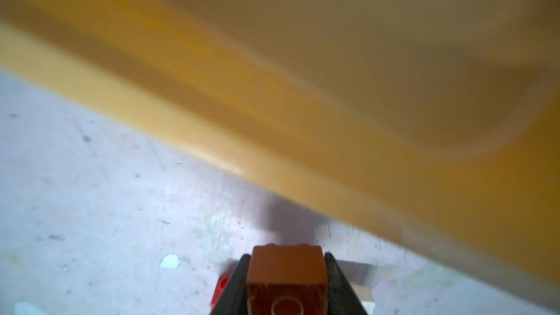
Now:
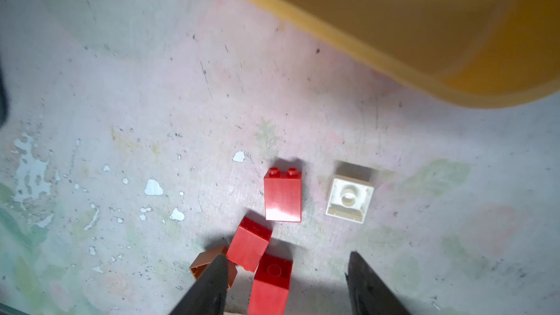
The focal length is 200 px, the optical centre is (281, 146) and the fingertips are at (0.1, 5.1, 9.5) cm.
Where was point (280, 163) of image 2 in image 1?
[236, 265]
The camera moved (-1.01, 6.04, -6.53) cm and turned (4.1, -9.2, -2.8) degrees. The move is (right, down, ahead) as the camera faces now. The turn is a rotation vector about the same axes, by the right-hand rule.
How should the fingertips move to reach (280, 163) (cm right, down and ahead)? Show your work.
In image 1: (236, 265)
Lens distortion: small
Corrected for the turn = (236, 265) rotated by (-4.1, 9.2, 2.8) degrees = (261, 280)
Parallax in y = 280 − 163 = 117 px
Pixels from centre = 280 − 146 = 134 px
Depth = (focal length × move down − pixels from centre × move ahead) ÷ parallax = (200 × 6.04 − 134 × (-6.53)) ÷ 117 = (1208 − (-875.02)) ÷ 117 = 2083.02 ÷ 117 = 17.8 cm
Right of the camera = (x − centre x) × depth ÷ focal length = (280 − 281) × 17.8 ÷ 200 = -0.1 cm
Down from the camera = (y − centre y) × depth ÷ focal length = (163 − 146) × 17.8 ÷ 200 = 1.5 cm
Offset = (right, down, depth) − fingertips = (-0.1, 1.5, 17.8) − (0.1, 5.1, 9.5) = (-0.2, -3.6, 8.3) cm
Would closing now pinch that exact spot? no
